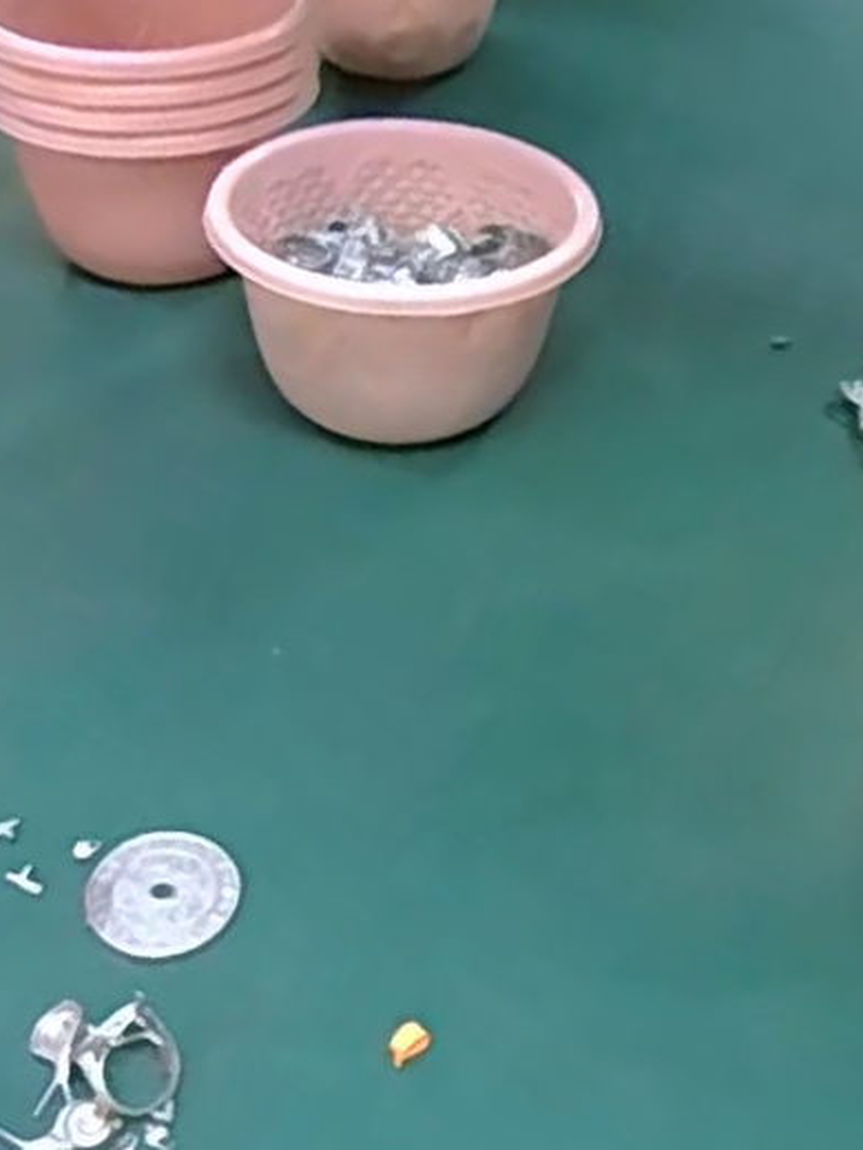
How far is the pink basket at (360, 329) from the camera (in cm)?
58.8
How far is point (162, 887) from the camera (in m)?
0.404
